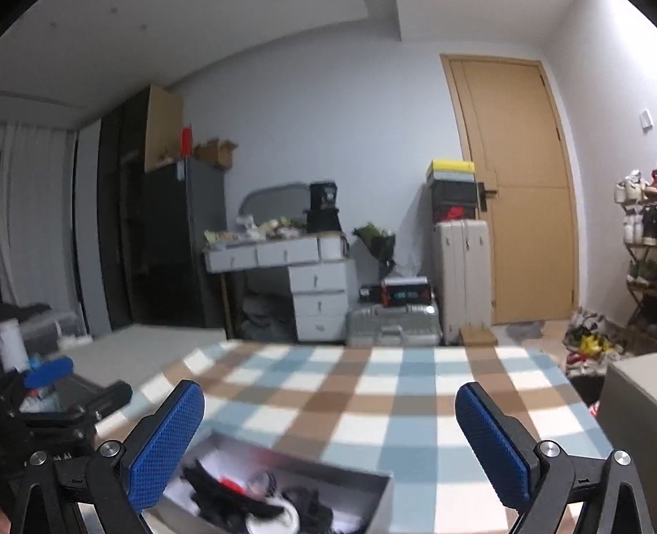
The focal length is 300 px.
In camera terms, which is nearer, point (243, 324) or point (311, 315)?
point (311, 315)

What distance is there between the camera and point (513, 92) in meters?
1.744

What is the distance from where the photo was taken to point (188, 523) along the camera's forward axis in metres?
0.139

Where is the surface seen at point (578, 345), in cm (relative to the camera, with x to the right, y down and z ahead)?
(139.3, 39.5, 120.0)

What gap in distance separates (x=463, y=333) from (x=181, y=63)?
3.082m

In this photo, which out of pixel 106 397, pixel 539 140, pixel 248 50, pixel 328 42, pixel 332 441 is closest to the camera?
pixel 106 397

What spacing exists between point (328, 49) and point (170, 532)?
9.263ft

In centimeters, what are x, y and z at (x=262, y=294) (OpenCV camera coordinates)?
(-47.7, 19.7, 213.5)

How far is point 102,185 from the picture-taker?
2.231m

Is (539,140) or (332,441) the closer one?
(332,441)

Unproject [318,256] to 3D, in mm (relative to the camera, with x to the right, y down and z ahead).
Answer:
(-56, -59, 1737)

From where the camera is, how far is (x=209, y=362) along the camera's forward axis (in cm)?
58.9

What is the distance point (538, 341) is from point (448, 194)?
41.91 inches

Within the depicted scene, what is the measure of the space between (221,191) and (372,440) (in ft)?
7.766

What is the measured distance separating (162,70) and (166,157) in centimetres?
91.1

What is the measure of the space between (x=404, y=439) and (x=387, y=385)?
14.9cm

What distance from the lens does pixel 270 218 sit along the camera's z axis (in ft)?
7.268

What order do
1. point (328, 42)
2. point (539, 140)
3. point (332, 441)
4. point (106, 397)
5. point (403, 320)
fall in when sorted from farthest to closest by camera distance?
point (328, 42) → point (539, 140) → point (403, 320) → point (332, 441) → point (106, 397)

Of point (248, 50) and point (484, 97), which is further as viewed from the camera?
point (248, 50)

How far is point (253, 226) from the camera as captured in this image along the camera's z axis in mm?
1960

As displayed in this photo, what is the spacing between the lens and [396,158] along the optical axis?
2.030 m

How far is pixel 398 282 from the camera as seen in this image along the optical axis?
4.678 ft

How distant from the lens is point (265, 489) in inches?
7.80
